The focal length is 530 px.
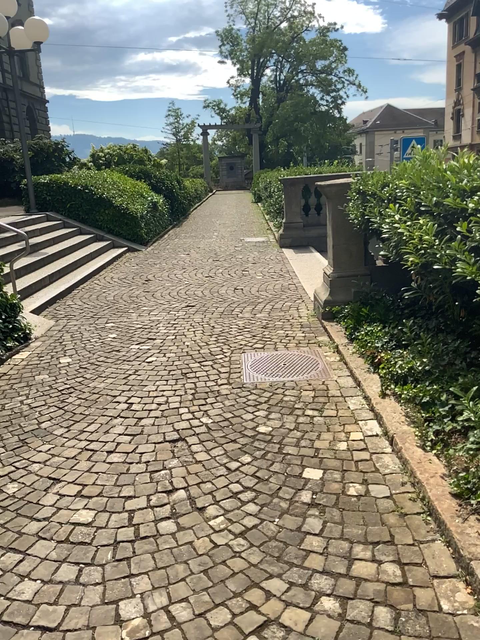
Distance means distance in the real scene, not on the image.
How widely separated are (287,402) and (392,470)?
105 cm

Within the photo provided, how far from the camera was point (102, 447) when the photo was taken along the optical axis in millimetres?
3133

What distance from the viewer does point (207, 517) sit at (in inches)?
96.3

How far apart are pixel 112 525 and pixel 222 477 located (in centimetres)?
62

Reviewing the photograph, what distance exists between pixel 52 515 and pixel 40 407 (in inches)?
54.7

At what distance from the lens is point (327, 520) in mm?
2387

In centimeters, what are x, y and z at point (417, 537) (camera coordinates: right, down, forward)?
(75, 94, 222)

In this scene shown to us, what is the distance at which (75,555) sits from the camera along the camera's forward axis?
2.23 meters

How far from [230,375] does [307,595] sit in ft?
7.74

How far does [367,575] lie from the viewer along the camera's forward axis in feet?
6.71

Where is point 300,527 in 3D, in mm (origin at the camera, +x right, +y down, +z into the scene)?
(270, 948, 2348)

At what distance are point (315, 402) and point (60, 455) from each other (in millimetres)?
1668

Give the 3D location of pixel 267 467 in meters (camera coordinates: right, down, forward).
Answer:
(0.15, 0.83, 2.86)

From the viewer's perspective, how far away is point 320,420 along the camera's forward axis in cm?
338

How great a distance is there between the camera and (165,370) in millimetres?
4457

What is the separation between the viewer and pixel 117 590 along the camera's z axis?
203 cm

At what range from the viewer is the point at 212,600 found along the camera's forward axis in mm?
1966
